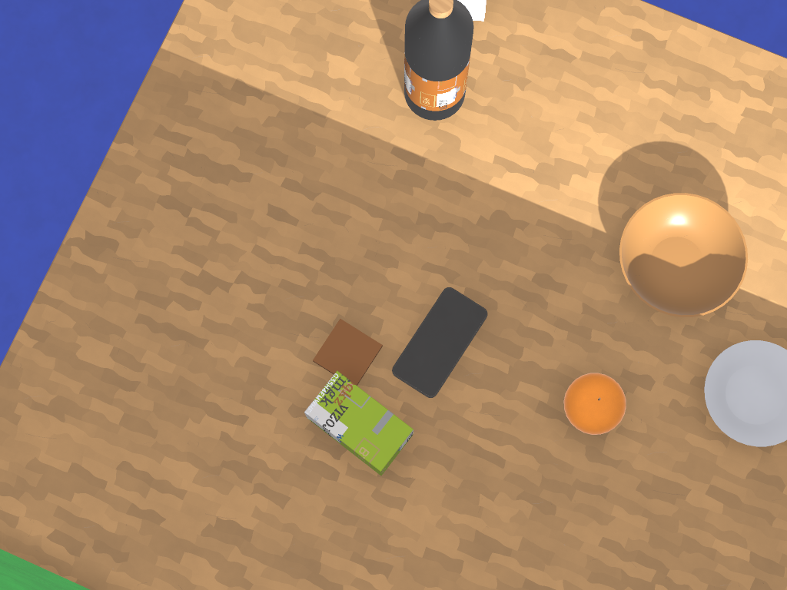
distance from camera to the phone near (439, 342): 198 centimeters.
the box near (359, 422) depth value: 190 centimeters.
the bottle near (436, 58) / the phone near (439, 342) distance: 40 centimeters.
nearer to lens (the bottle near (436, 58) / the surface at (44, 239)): The bottle near (436, 58).
